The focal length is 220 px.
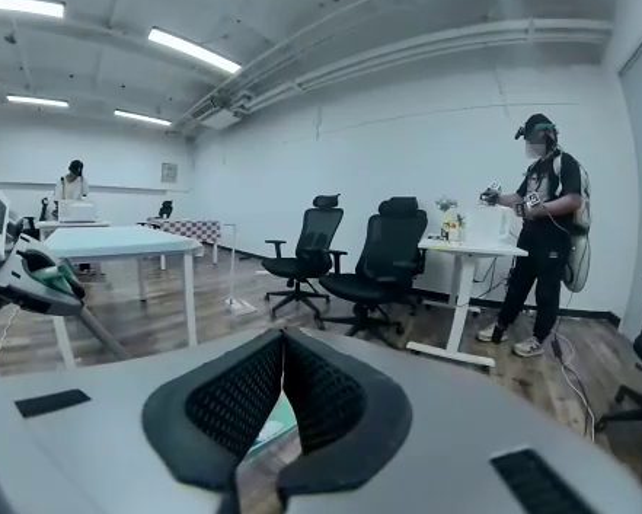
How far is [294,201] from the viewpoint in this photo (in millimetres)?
3407

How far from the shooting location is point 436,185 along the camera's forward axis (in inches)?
90.18

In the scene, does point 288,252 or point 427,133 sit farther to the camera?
point 288,252

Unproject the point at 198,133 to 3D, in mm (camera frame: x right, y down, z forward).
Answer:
(-3315, -3365, 4820)

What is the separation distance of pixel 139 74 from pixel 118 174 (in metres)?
2.461

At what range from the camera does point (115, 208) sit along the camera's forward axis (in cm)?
375.2

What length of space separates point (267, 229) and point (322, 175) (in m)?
1.427

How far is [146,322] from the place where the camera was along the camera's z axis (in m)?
1.474

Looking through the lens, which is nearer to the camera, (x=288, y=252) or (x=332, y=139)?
(x=332, y=139)

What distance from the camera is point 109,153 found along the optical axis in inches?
128.68

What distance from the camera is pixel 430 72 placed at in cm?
201.9

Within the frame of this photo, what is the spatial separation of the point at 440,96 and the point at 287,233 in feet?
9.483

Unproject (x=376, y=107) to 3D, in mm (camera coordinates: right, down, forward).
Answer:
(791, -1921, 2475)

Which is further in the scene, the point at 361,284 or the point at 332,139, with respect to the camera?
the point at 332,139

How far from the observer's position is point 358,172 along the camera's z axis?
2767 millimetres

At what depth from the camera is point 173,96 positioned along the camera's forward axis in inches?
124.84

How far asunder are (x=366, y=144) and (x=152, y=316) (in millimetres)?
3078

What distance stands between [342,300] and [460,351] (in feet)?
4.015

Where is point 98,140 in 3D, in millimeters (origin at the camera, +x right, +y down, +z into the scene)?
(-4961, -2474, 2955)

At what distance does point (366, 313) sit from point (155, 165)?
5826 mm

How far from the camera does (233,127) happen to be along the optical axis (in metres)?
4.049
